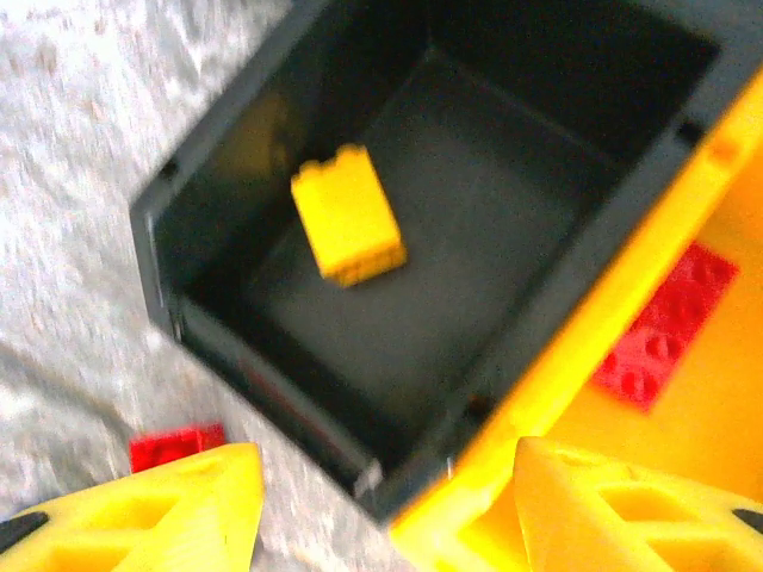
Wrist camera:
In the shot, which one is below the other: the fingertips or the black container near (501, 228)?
The fingertips appear below the black container near (501, 228) in the shot.
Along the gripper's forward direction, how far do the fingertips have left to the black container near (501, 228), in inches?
4.7 inches or so.
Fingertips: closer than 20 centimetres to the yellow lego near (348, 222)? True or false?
true
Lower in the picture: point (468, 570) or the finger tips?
Point (468, 570) is lower in the picture.
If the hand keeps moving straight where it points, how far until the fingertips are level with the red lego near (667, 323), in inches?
Still 2.9 inches.
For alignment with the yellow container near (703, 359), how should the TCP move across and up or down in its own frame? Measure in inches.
The gripper should go 4.8 inches to the right and 1.1 inches down.
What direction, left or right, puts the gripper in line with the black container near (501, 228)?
Looks like right.
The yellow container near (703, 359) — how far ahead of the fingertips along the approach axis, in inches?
The yellow container near (703, 359): 3.1 inches.
